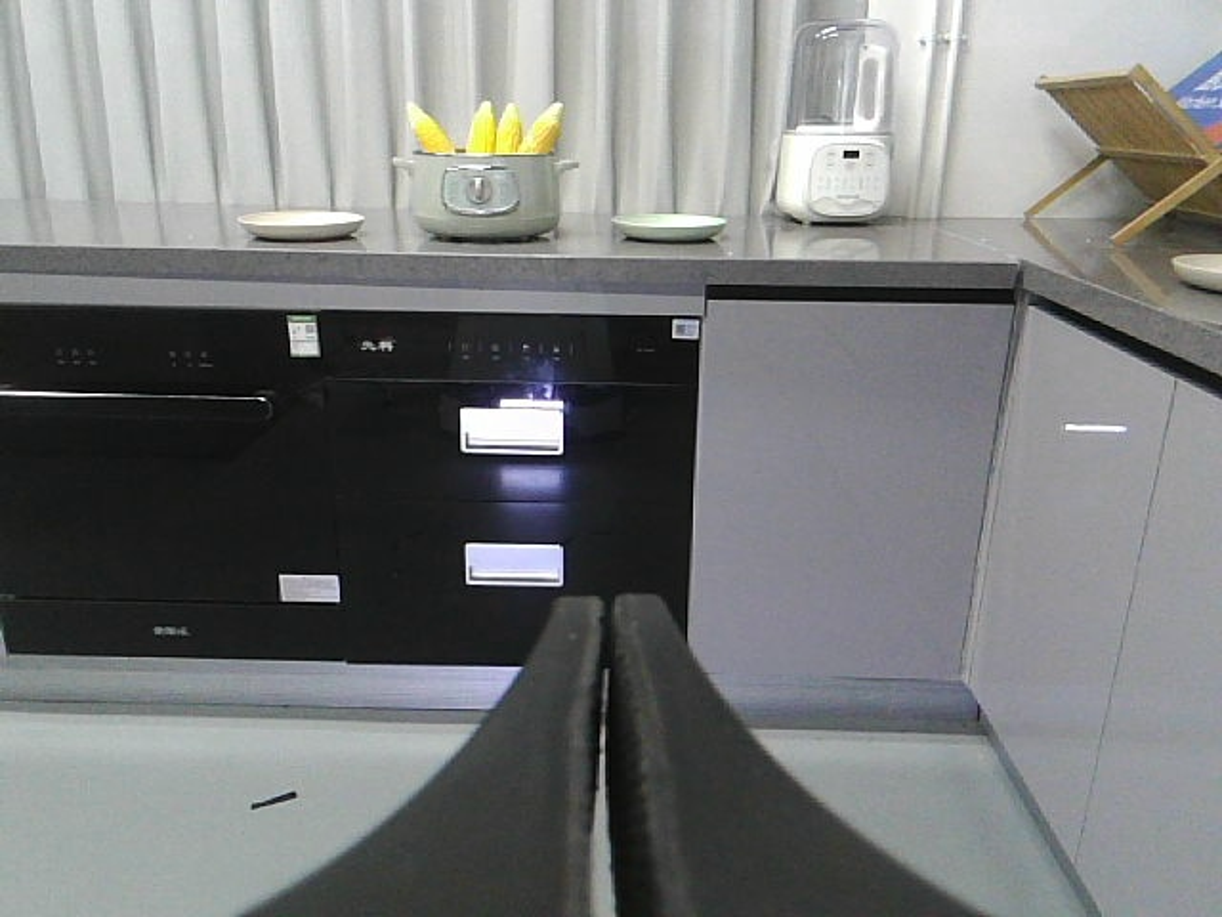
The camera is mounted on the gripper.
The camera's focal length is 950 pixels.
Input: In the photo, does the white plate seen at 277,224 lie right or left of the white blender?
(1) right
(2) left
Output: (2)
Input: For a robot that picked up the wooden rack seen at 1127,113, which way would it carry it to reach the pot seen at 464,195, left or right in the frame?
(1) right
(2) left
Output: (2)
Input: Quick one: the pot seen at 464,195 wider than 9 cm?
(1) No
(2) Yes
Output: (2)
